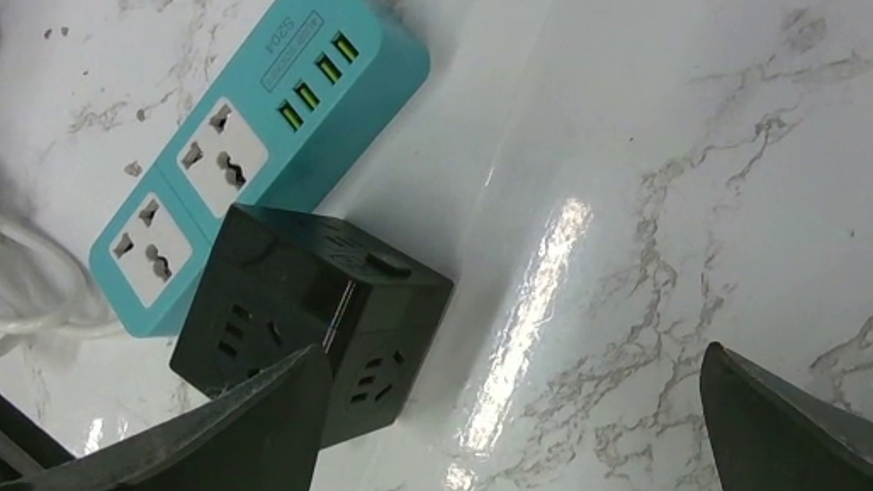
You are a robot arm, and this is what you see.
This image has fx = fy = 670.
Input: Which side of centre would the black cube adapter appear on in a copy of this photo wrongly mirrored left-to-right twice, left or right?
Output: left
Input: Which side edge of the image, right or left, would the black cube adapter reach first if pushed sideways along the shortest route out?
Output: left
